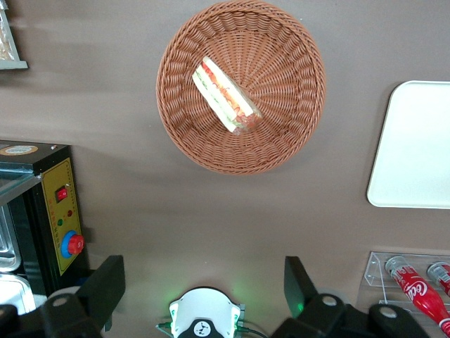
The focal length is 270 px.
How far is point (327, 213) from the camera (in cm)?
62.0
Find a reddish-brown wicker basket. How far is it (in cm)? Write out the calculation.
Pixel: (254, 40)
Edge pixels: (157, 87), (324, 87)
Size in the image = 324 − 157 = 167 px
Real size ≈ 28.6 cm
Distance from the camera = focal length × real size / size in the image = 270 × 28.6 / 167 = 46.2 cm
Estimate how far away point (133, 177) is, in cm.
59.4
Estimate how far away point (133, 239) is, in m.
0.66
